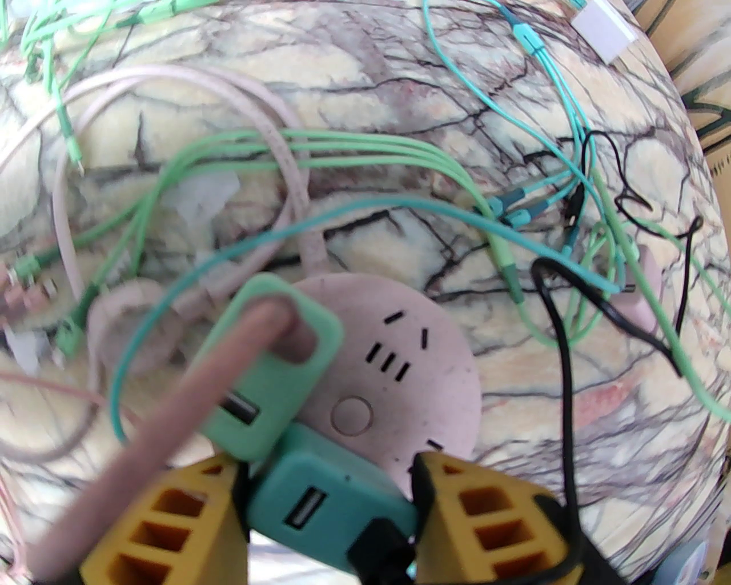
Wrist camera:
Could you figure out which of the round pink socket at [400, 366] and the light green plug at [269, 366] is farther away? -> The round pink socket is further away.
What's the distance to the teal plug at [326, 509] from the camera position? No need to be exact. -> Close to 8 cm.
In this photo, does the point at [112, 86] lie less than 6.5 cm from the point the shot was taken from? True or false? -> False
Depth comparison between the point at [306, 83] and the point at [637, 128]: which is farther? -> It's the point at [637, 128].
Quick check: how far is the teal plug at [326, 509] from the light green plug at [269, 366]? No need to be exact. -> Just about 4 cm.
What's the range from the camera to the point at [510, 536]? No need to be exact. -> 6 cm, roughly.
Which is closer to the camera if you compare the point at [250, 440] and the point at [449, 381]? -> The nearer one is the point at [250, 440].
